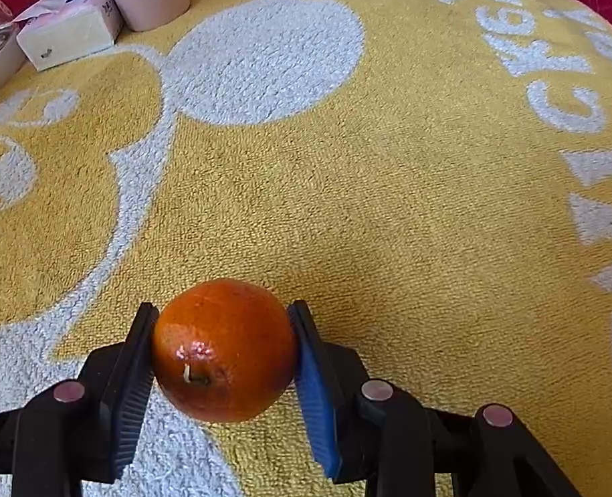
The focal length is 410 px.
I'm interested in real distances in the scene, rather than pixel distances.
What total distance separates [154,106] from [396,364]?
193 mm

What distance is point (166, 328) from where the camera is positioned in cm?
9.8

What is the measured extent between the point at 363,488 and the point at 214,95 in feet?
0.68

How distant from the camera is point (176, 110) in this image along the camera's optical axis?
218 millimetres

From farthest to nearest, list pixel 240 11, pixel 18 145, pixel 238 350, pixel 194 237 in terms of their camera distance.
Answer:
pixel 240 11 > pixel 18 145 > pixel 194 237 > pixel 238 350

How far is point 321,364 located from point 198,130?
15.5 cm

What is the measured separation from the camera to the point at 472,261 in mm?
143

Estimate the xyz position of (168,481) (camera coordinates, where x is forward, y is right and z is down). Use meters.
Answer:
(0.113, -0.040, 0.077)

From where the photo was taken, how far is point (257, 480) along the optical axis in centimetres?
11.2

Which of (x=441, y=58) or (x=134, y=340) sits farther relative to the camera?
(x=441, y=58)

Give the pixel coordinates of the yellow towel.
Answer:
(360, 181)

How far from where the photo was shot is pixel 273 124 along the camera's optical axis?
198 millimetres

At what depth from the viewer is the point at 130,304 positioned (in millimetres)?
153

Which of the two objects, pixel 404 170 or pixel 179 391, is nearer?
pixel 179 391

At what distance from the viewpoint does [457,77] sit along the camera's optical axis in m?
0.20

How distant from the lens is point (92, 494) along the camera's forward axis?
0.11 m

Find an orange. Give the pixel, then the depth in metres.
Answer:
(224, 350), 0.093 metres

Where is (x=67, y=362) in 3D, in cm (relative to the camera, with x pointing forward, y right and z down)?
(14.1, -9.3, 4.8)

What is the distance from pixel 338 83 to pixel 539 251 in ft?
0.44
